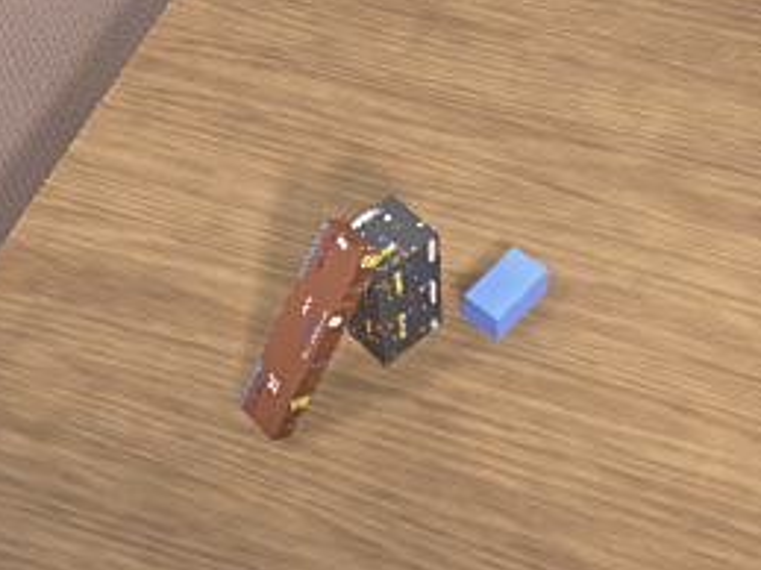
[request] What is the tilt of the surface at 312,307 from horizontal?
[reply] 52°.
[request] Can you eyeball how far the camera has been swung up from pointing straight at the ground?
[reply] 35°.
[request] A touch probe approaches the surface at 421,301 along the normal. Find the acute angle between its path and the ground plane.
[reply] 0°.
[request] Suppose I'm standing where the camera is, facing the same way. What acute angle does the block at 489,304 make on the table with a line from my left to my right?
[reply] 47°.
